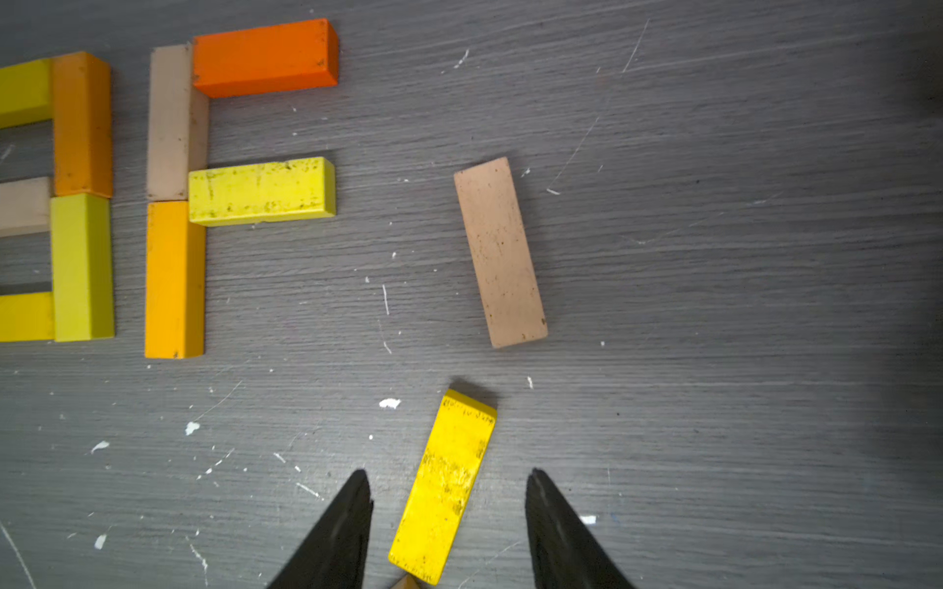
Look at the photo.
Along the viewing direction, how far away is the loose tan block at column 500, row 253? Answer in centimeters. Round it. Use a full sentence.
The distance between the lens and the loose tan block at column 500, row 253 is 17 centimeters.

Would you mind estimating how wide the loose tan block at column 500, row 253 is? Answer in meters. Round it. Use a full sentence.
A grasp on the loose tan block at column 500, row 253 requires a jaw opening of about 0.03 meters.

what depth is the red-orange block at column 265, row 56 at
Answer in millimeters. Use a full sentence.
Seen from the camera, the red-orange block at column 265, row 56 lies at a depth of 198 millimeters.

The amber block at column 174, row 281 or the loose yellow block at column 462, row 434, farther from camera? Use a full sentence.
In this photo, of the amber block at column 174, row 281 and the loose yellow block at column 462, row 434, the more distant one is the amber block.

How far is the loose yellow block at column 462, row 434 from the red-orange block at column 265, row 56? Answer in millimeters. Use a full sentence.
Between the loose yellow block at column 462, row 434 and the red-orange block at column 265, row 56, the distance is 236 millimeters.

